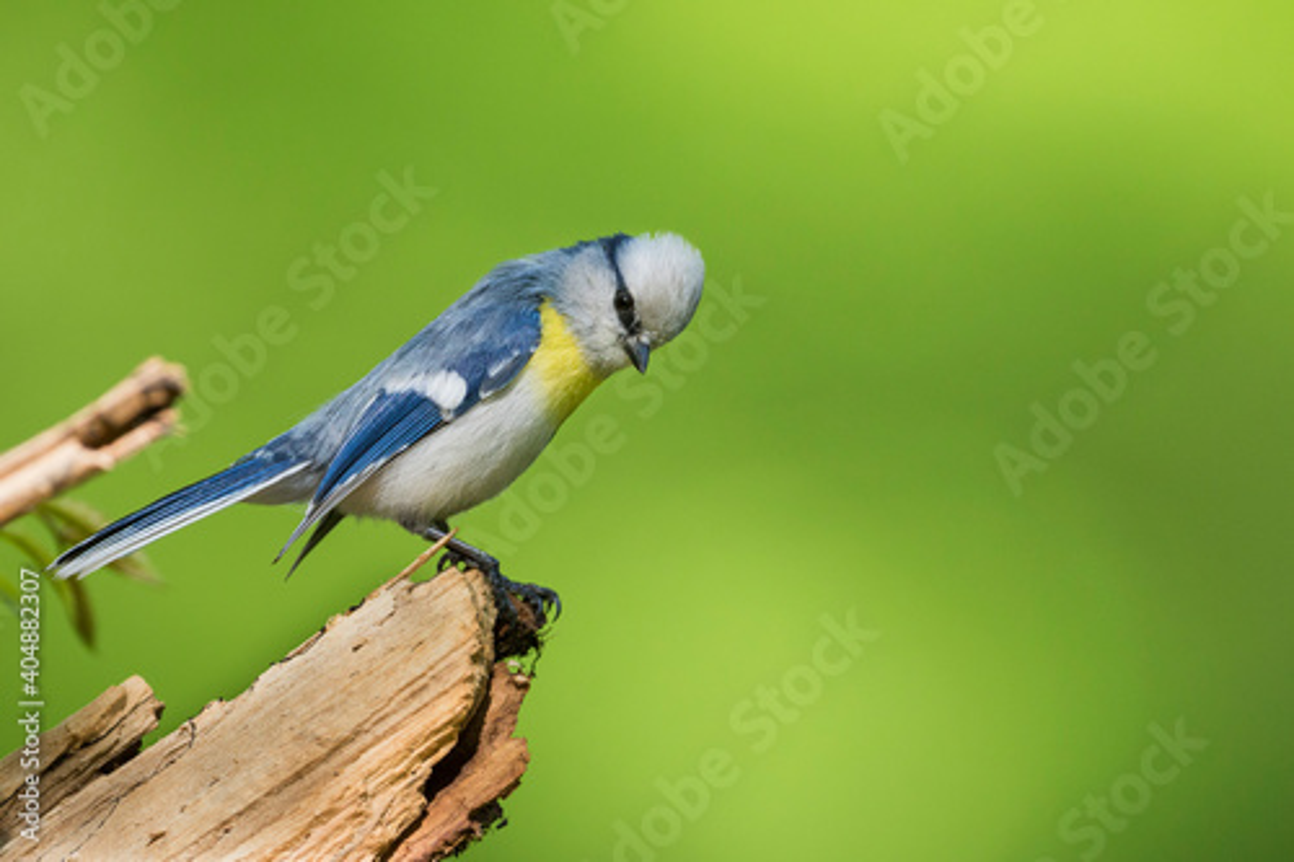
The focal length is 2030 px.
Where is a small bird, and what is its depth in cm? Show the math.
Position in the image: (454, 405)
Opposite edges: (60, 575), (702, 265)
Apparent size = sqrt((702 - 60)**2 + (575 - 265)**2) = 713 px
Actual size ~ 12.0 cm
Depth = focal length * actual size / apparent size = 2030 * 12.0 / 713 = 34.2 cm
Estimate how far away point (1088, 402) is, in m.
0.414
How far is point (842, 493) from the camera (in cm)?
41.0
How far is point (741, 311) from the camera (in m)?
0.406
